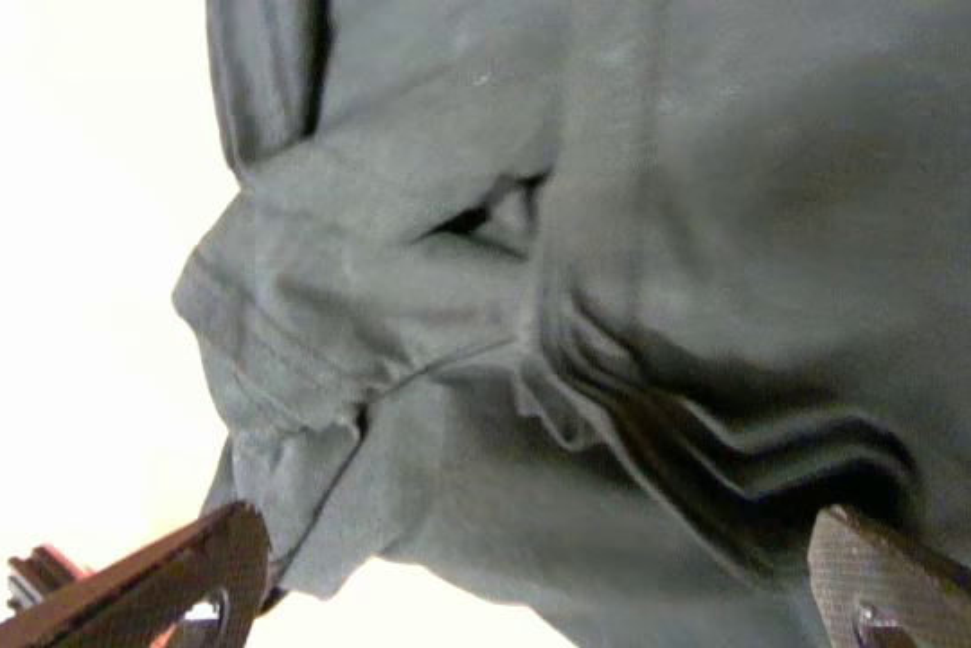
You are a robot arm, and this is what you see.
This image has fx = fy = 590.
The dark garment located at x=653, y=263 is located 0.086 m from the end effector's fingertips.
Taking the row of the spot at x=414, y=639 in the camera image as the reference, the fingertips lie above it.
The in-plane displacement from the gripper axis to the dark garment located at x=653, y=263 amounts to 0.031 m right and 0.020 m up.
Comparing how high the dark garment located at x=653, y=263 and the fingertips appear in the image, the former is higher.
